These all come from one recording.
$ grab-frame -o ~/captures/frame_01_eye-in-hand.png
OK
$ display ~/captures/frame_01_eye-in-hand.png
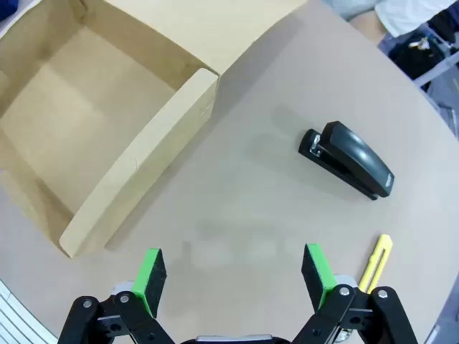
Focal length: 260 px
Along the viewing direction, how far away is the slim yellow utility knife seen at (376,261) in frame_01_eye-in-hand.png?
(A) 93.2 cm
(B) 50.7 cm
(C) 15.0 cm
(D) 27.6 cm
D
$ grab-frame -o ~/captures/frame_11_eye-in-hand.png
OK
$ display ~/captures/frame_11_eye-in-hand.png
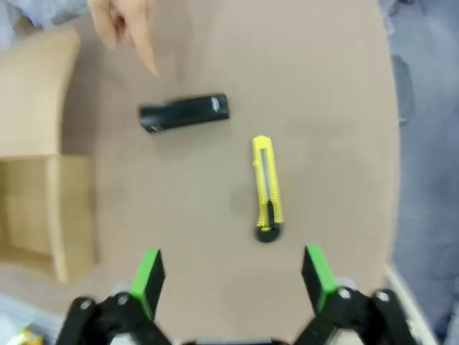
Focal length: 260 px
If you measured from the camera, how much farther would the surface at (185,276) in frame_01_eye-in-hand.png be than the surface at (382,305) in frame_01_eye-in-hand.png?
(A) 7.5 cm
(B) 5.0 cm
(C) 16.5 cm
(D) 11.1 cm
C
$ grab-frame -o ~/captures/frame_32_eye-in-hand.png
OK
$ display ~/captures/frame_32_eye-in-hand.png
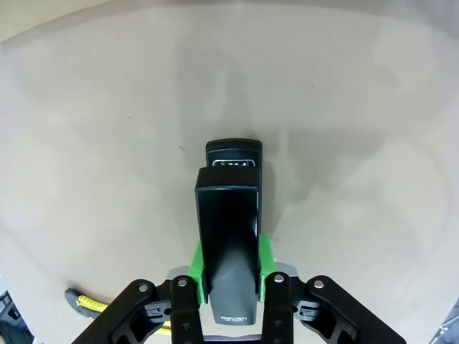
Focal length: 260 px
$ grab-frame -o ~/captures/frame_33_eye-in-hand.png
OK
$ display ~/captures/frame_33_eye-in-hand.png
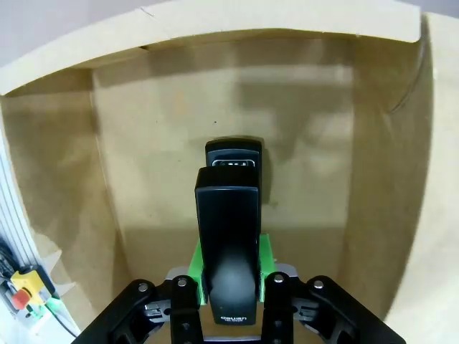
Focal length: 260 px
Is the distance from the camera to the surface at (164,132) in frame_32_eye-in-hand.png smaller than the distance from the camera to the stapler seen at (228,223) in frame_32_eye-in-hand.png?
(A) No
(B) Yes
A
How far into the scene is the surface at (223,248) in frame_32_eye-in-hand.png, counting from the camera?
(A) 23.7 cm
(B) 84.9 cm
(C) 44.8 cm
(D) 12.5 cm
D
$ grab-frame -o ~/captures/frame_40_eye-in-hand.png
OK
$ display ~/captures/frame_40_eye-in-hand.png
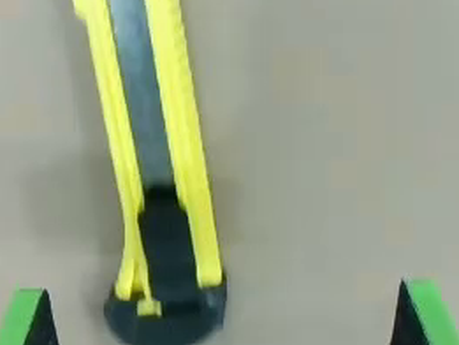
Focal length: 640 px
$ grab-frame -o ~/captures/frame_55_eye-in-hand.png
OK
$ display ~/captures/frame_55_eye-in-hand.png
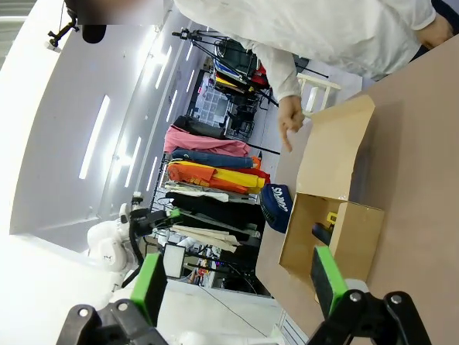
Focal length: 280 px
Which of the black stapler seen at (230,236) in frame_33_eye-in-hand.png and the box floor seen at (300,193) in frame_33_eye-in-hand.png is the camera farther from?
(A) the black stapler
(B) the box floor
B
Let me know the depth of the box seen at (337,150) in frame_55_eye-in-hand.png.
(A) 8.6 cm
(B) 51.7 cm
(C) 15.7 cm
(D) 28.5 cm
B
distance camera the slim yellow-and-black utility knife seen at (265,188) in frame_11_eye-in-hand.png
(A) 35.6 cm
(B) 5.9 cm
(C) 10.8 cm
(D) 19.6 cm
A
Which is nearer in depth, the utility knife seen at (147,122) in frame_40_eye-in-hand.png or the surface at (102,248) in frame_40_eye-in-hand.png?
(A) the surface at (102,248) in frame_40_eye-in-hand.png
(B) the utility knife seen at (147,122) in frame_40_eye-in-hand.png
B
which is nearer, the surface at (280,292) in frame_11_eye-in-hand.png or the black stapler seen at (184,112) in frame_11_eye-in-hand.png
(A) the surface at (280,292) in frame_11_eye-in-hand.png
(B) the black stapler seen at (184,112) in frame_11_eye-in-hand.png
B
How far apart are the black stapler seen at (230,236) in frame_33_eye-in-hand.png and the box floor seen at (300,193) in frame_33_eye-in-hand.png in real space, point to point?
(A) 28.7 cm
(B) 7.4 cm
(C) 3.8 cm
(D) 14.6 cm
B
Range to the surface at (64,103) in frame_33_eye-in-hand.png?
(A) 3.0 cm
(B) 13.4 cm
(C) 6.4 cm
B
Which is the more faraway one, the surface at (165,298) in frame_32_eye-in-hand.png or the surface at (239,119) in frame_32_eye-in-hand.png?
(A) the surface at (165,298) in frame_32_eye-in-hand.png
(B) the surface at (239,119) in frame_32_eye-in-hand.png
B
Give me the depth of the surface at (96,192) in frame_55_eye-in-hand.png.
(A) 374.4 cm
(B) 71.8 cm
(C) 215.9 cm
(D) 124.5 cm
A
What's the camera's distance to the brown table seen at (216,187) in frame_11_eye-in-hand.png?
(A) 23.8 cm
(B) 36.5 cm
B
